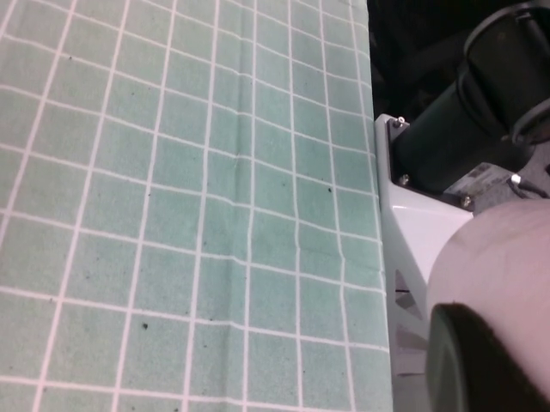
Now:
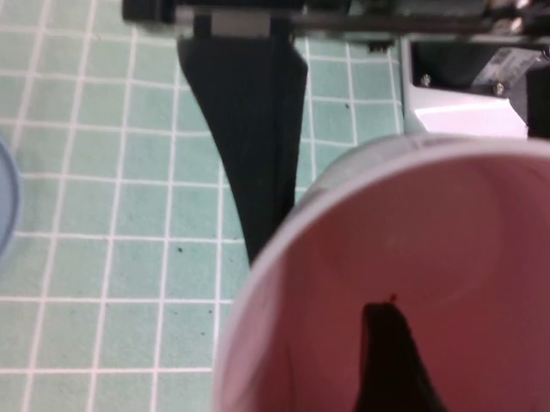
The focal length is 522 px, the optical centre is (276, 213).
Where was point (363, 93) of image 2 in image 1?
[344, 180]
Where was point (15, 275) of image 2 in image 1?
out of view
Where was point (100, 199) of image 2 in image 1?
[51, 249]
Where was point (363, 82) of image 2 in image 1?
[344, 170]
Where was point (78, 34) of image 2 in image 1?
[45, 53]
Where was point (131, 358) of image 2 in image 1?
out of view
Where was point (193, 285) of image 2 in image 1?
[158, 372]
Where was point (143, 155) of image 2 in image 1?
[108, 204]
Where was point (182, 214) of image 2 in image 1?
[150, 281]
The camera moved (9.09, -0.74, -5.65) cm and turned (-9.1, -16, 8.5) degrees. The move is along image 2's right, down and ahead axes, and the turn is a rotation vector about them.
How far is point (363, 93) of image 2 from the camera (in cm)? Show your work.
Same point in image 1: (344, 180)
Lens distortion: small
With the camera's turn undone = (344, 180) rotated by (9.1, 16, -8.5) degrees = (493, 66)
Parallax in x = 493 - 363 = 130 px
Pixels from centre = 493 - 276 = 217 px
Depth = (focal length * move right - pixels from centre * move ahead) / parallax = (522 * 9.09 - 217 * (-5.65)) / 130 = (4744.98 - (-1226.05)) / 130 = 5971.03 / 130 = 45.9 cm
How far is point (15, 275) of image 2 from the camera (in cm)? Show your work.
Same point in image 1: out of view, so can't triangulate
Estimated depth ~ 36.0 cm
